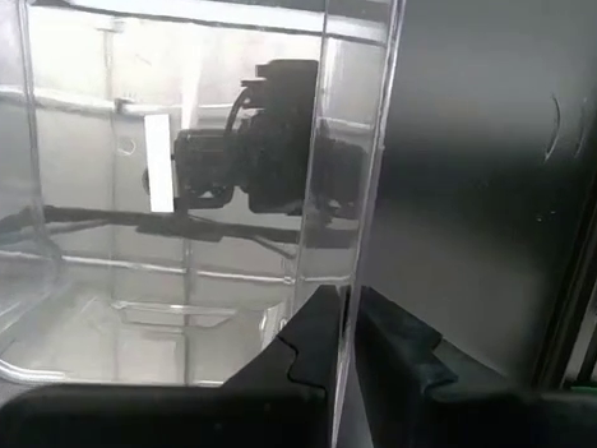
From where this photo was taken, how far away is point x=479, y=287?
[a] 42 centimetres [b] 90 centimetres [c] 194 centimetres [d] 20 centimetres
[d] 20 centimetres
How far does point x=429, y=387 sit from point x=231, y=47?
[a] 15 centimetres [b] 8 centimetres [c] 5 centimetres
[a] 15 centimetres
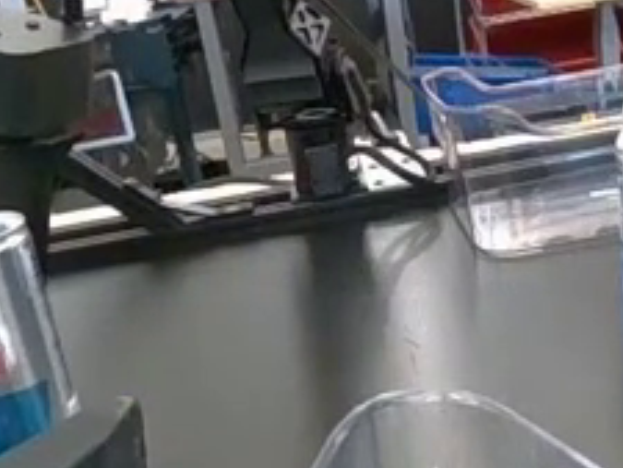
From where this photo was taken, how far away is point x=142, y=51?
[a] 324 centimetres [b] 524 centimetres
[a] 324 centimetres
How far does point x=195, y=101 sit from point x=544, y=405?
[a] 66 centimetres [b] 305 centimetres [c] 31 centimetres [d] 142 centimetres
[b] 305 centimetres
